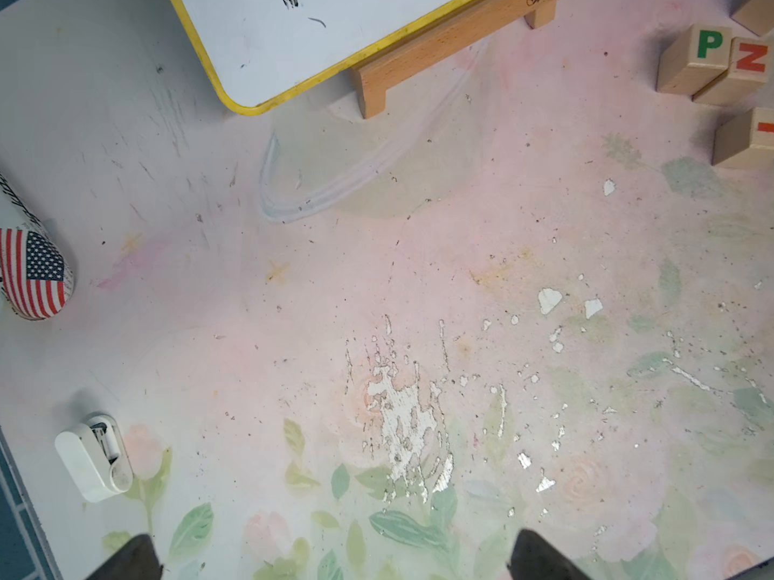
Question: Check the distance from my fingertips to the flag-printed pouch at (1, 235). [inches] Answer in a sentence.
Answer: Measured at the fingertips, my distance to the flag-printed pouch at (1, 235) is 14.2in.

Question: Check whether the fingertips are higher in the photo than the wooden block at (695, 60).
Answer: Nope.

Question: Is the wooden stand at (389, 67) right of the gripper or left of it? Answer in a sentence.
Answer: Measured against the claw, the wooden stand at (389, 67) lies right.

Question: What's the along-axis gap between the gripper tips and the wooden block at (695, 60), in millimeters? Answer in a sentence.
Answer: Moving straight along its axis, the tool tip reaches the level of the wooden block at (695, 60) after 260mm.

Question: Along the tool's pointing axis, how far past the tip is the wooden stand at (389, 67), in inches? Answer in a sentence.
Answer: The approach-axis offset between the TCP and the wooden stand at (389, 67) is 9.7in.

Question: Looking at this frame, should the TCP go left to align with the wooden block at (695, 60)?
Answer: Nope.

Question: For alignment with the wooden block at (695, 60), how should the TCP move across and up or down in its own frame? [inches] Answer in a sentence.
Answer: Aligning the claw with the wooden block at (695, 60) in the end effector's frame takes 10.5in to the right and 5.3in up.

